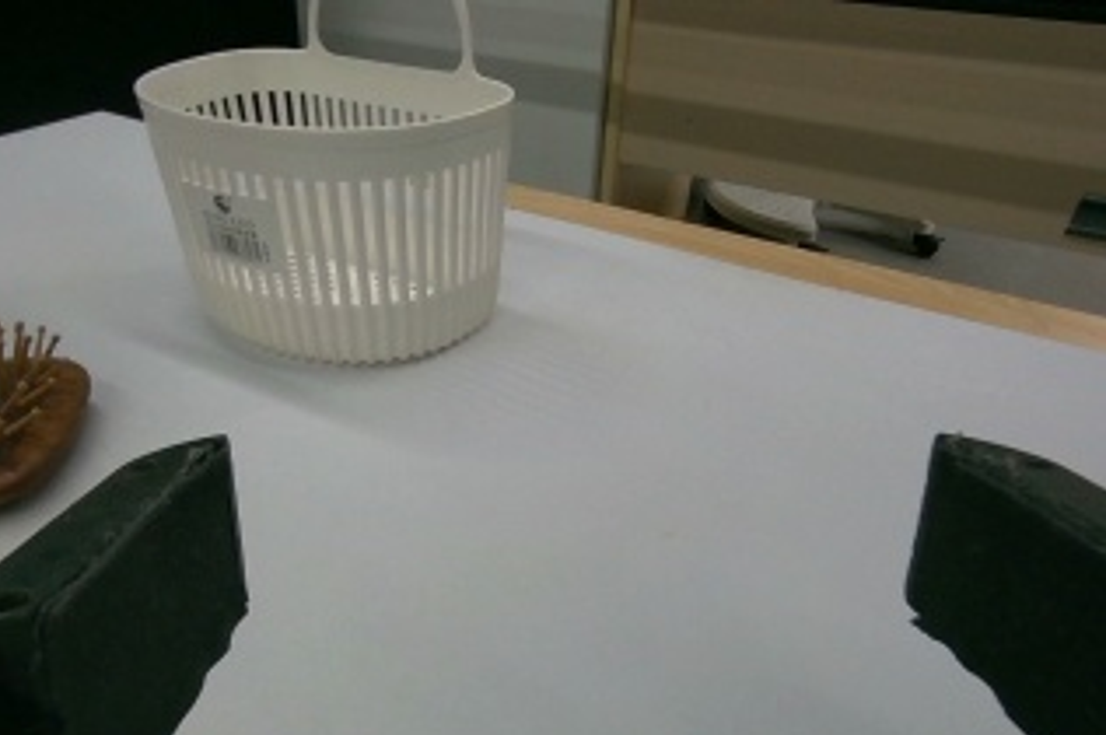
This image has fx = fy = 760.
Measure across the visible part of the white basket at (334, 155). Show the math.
Physical span ≈ 14.3 cm
Edge pixels: (178, 234), (510, 135)
Apparent span = sqrt((510 - 178)^2 + (234 - 135)^2) = 346 px
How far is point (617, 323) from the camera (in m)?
0.363
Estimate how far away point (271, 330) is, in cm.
31.8
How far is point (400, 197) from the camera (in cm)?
28.2
